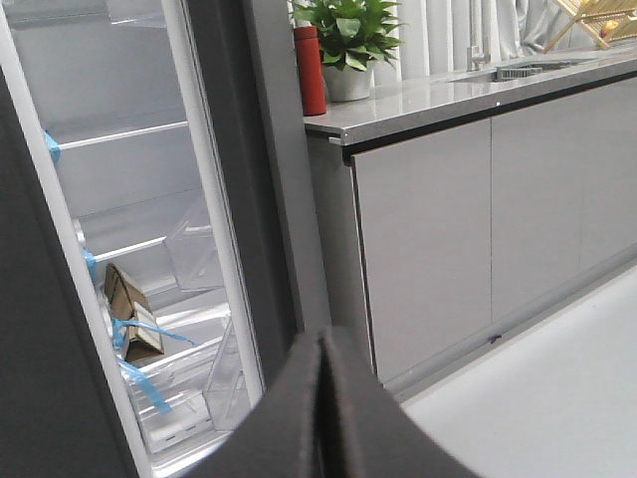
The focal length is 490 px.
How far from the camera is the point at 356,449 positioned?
68 mm

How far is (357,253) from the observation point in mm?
1262

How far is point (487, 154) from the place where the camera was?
1.449 metres

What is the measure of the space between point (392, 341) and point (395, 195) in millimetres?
431

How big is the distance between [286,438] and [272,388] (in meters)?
0.016

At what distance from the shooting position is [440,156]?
1347 mm

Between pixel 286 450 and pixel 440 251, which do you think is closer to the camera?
pixel 286 450

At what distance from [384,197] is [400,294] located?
29.7 cm

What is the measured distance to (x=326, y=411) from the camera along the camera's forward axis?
92 mm

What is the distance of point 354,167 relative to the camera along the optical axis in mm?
1181

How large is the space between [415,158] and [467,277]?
18.36 inches

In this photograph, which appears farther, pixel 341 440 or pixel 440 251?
pixel 440 251

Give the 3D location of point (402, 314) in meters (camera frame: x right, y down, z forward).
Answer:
(0.231, 0.247, 1.406)

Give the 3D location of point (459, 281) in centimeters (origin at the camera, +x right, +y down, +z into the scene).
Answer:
(42.6, 16.4, 152.1)

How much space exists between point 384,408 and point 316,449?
1.3 cm

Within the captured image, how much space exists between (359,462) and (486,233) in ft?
5.116

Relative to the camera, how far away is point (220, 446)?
6.9 cm

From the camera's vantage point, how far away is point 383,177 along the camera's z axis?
1248mm

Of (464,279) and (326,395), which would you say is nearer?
(326,395)

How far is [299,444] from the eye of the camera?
6.9 centimetres

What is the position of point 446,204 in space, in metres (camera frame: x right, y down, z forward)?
(0.357, -0.069, 1.403)
